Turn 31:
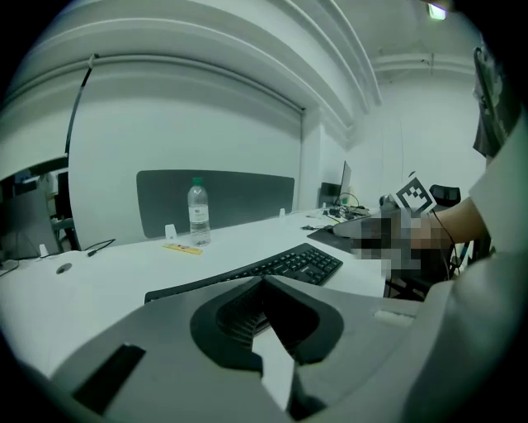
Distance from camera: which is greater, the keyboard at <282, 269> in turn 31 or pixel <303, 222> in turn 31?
Pixel <303, 222> in turn 31.
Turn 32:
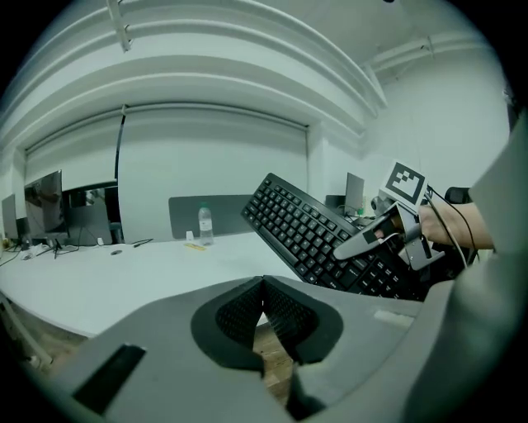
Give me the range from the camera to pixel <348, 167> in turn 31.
107.5 cm.
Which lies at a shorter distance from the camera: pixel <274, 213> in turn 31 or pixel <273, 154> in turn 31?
Pixel <274, 213> in turn 31.
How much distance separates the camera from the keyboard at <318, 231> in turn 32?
21.5 cm.
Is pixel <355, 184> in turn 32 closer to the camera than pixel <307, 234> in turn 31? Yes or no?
No.
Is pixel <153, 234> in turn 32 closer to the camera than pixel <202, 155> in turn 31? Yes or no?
No.
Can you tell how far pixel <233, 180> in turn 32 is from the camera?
99.7 cm.
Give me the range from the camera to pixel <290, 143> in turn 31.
108.4 cm.
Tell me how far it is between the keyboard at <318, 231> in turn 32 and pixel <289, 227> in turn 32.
5.9 cm.
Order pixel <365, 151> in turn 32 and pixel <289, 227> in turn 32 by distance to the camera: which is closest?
Pixel <289, 227> in turn 32.
